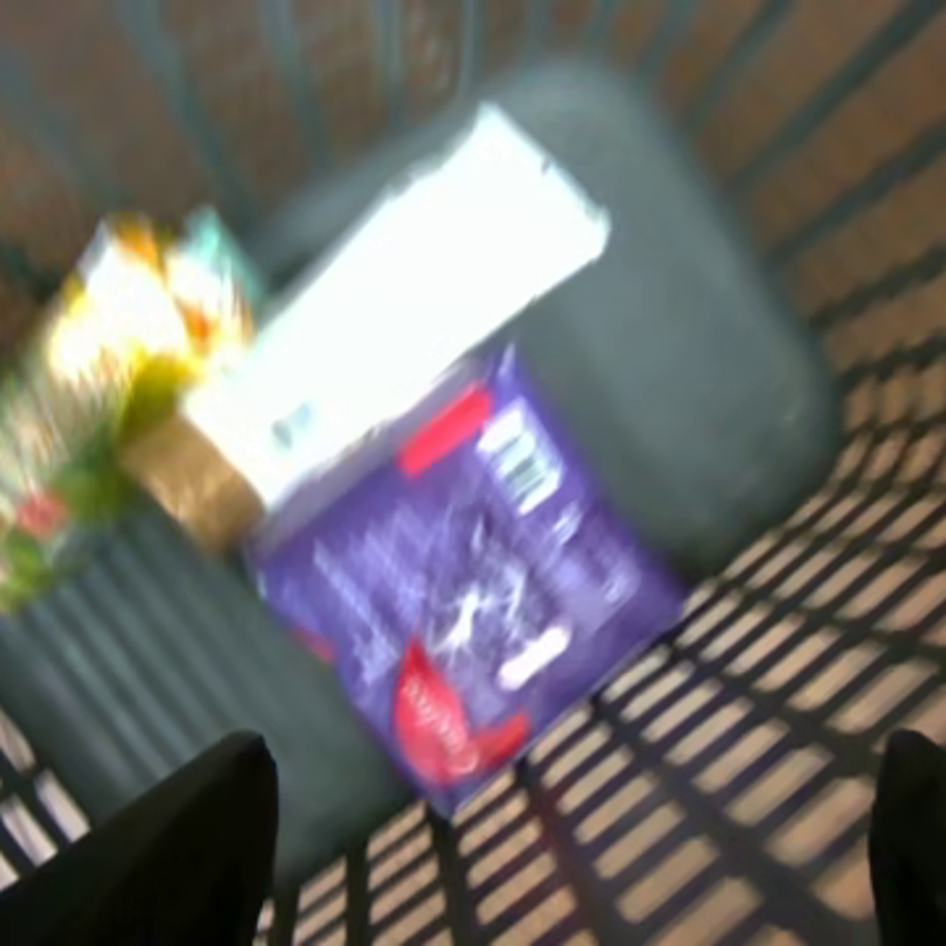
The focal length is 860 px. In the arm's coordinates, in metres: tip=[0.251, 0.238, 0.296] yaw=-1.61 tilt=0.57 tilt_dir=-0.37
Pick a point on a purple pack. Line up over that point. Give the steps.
Purple pack: at (466, 582)
Going straight down, the gripper lands at: (432, 614)
Error right in the image: about 0.013 m
Error up in the image: about 0.013 m
Image right, in the arm's axes = (cos(yaw), sin(yaw)) = (cos(-1.61), sin(-1.61)) = (-0.039, -0.999)
Image up, in the arm's axes = (-sin(yaw), cos(yaw)) = (0.999, -0.039)
Move = error right * image right + error up * image up = 0.013 * (-0.039, -0.999) + 0.013 * (0.999, -0.039) = (0.012, -0.013) m
Target = tip + move = (0.251, 0.238) + (0.012, -0.013) = (0.263, 0.225) m
Distance to move = sqrt(0.012^2 + (-0.013)^2) = 0.018 m
Lined up to begin with (within 0.02 m)? 0.018 < 0.02, so yes
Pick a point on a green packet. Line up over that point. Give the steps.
Green packet: at (27, 537)
Going straight down, the gripper lands at: (432, 614)
Error right in the image: about -0.140 m
Error up in the image: about 0.027 m
Image right, in the arm's axes = (cos(yaw), sin(yaw)) = (cos(-1.61), sin(-1.61)) = (-0.039, -0.999)
Image up, in the arm's axes = (-sin(yaw), cos(yaw)) = (0.999, -0.039)
Move = error right * image right + error up * image up = -0.140 * (-0.039, -0.999) + 0.027 * (0.999, -0.039) = (0.032, 0.139) m
Target = tip + move = (0.251, 0.238) + (0.032, 0.139) = (0.283, 0.377) m
Distance to move = sqrt(0.032^2 + 0.139^2) = 0.143 m
Lined up to begin with (within 0.02 m)? 0.143 >= 0.02, so no
